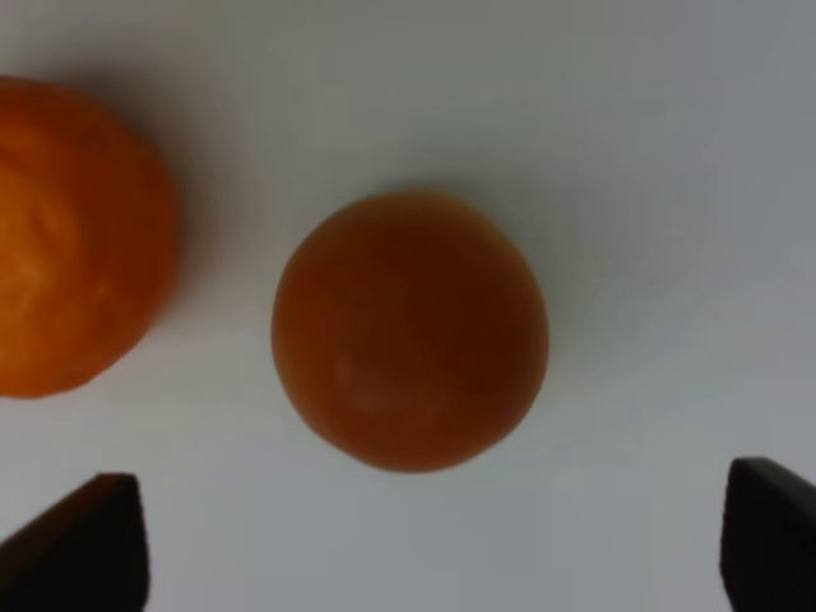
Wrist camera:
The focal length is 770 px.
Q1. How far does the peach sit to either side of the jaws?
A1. 3 millimetres left

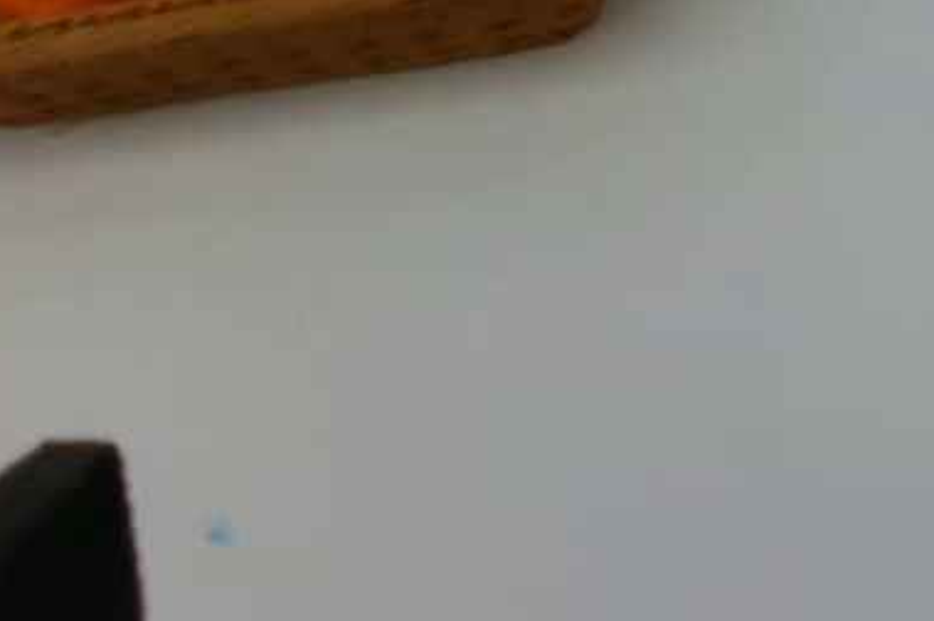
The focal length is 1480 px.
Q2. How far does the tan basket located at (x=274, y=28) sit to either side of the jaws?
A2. 123 millimetres left

